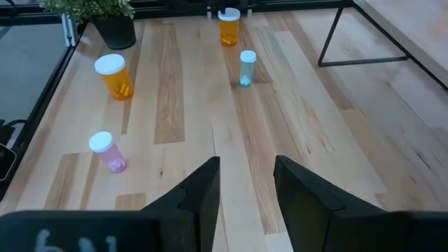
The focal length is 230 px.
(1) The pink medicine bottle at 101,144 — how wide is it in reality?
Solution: roughly 2.4 cm
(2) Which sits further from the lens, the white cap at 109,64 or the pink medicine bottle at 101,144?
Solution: the white cap
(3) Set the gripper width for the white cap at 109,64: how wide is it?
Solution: roughly 4.6 cm
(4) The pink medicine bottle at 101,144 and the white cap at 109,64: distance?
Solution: roughly 15.3 cm
